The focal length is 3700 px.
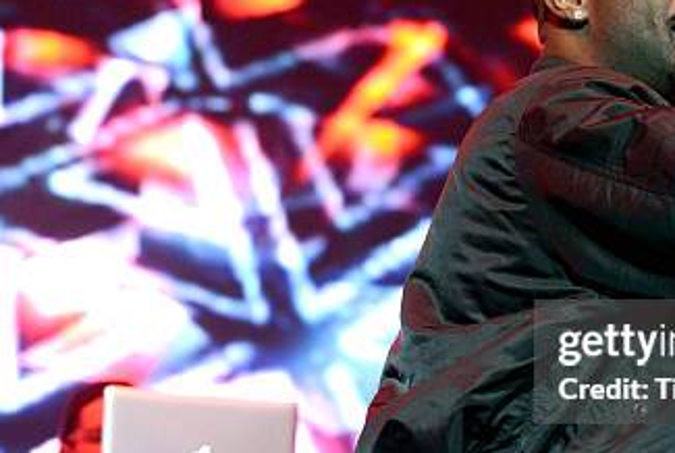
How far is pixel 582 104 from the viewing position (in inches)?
107

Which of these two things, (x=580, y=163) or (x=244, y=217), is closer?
(x=580, y=163)

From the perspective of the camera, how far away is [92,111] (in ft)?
22.9

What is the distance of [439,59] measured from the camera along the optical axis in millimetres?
7227

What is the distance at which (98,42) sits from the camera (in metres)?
7.07

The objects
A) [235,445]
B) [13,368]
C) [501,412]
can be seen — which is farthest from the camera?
[13,368]

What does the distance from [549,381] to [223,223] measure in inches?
173

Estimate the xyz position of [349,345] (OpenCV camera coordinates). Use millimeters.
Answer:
(23, 221, 6834)

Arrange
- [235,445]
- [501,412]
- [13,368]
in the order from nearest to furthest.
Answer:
1. [501,412]
2. [235,445]
3. [13,368]

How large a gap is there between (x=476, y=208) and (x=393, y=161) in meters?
4.24

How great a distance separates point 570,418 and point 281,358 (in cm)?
424

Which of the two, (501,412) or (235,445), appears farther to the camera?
(235,445)

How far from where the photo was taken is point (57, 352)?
671 centimetres

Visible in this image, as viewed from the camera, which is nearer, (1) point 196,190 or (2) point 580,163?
(2) point 580,163

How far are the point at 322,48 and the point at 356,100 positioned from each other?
0.13 metres

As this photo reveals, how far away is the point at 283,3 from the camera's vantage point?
721 centimetres

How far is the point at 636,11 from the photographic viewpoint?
3.12 meters

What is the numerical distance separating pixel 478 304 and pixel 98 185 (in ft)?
13.8

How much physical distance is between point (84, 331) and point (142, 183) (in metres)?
0.33

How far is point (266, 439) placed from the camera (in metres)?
3.71

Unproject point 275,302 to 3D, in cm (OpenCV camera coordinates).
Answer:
(-12, 14, 684)

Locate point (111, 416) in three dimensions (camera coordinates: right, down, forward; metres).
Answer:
(-0.22, 0.19, 3.65)

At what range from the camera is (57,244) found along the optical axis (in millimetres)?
6814
